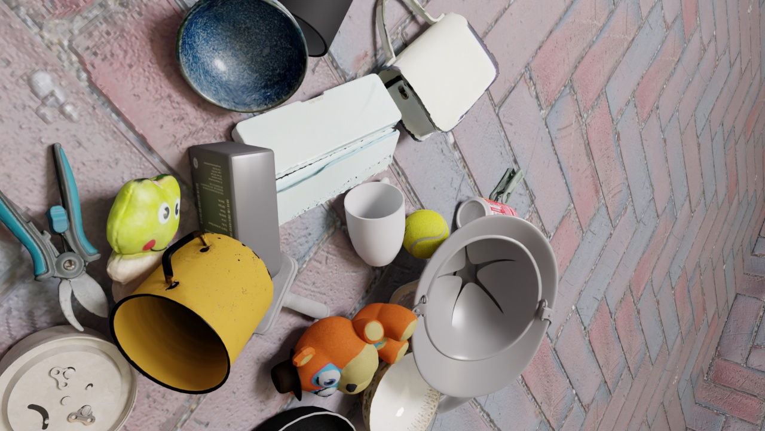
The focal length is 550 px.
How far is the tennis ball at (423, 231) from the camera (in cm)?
74.5
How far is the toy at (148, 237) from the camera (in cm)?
47.1
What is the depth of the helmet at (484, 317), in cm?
73.0
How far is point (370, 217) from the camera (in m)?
0.650
